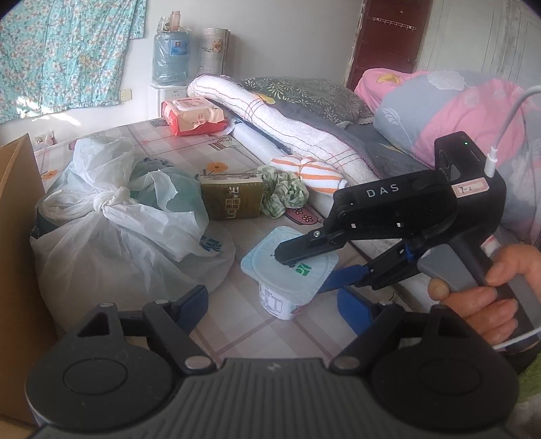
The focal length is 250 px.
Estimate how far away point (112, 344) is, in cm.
6.0
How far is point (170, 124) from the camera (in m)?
0.48
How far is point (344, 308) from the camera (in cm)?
12.7
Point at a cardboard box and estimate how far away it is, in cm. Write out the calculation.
Pixel: (230, 196)
Endpoints: (230, 174), (233, 218)
Span in pixels = √((233 − 230)² + (218 − 174)²) = 44 px
Actual span ≈ 5.5 cm
Distance = focal length × actual span ÷ span in pixels = 250 × 5.5 ÷ 44 = 31.2 cm
